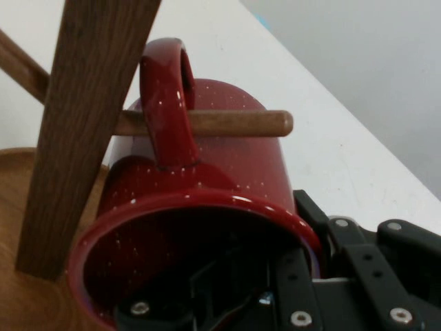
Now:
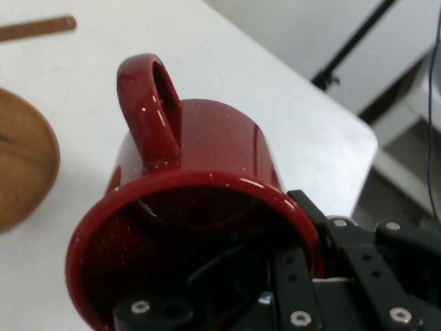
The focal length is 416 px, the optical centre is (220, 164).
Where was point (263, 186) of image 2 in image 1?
moved
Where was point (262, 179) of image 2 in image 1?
moved
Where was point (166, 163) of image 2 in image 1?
moved
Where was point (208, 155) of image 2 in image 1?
moved
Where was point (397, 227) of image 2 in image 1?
on the gripper
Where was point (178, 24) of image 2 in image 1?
[311, 125]
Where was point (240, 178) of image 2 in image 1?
moved
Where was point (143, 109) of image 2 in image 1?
moved
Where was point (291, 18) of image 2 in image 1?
[406, 132]
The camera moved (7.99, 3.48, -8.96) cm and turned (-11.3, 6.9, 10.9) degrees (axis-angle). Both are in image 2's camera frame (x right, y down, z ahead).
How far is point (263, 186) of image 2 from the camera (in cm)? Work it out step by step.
Match in image 1: it moved, so can't triangulate
Estimated depth ≈ 13.3 cm
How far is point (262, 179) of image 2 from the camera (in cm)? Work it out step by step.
Match in image 1: it moved, so can't triangulate
Estimated depth ≈ 13.6 cm
